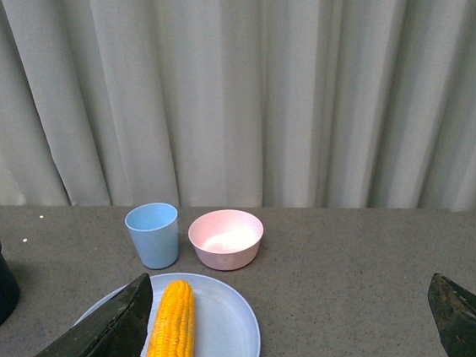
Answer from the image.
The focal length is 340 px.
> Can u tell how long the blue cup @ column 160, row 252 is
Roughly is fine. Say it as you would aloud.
four inches
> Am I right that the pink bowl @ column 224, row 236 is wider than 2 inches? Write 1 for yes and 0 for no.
1
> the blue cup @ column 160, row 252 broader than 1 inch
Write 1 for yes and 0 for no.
1
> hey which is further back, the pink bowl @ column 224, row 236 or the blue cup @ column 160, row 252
the pink bowl
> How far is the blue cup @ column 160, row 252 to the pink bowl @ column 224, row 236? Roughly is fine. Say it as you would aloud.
five inches
